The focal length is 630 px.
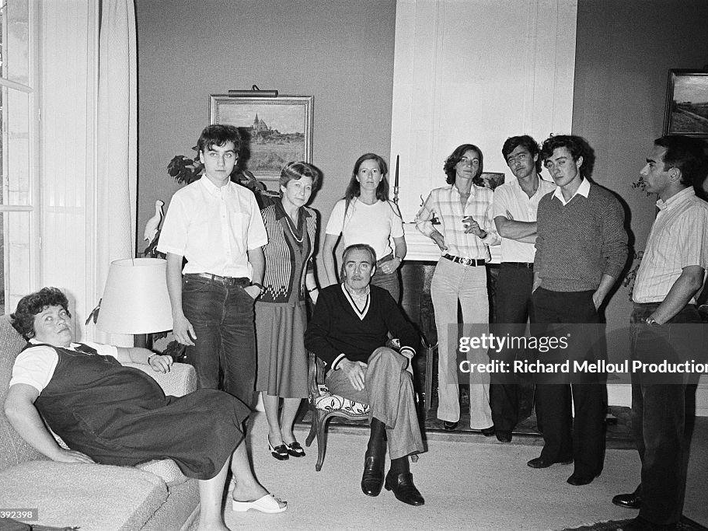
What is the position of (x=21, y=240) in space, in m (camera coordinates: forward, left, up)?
(3.22, 1.67, 0.13)

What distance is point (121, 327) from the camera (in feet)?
9.26

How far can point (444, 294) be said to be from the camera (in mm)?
3767

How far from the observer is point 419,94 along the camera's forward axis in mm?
4400

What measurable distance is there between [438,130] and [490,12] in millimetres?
880

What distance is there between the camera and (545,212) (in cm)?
318

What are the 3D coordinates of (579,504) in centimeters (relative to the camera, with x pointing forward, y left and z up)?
(288, -104, -110)

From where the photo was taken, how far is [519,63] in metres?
4.35

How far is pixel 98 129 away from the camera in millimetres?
3657

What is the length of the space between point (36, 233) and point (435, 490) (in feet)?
7.99

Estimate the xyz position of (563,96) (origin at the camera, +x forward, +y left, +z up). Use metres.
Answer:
(4.30, -1.44, 1.16)

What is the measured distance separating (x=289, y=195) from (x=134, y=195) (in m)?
1.32

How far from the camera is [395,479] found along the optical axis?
2.92m

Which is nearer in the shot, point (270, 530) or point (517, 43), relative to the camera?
point (270, 530)

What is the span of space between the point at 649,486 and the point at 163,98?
3882 mm

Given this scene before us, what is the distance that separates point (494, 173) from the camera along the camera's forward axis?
439cm

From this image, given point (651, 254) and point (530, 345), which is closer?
point (651, 254)

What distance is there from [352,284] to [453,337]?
0.92m

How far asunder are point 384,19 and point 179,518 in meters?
3.46

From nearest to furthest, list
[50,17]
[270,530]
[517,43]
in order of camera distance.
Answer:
[270,530], [50,17], [517,43]

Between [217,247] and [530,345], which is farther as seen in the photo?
[530,345]

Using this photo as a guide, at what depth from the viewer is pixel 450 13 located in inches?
172

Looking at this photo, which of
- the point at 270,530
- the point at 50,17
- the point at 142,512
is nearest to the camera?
the point at 142,512
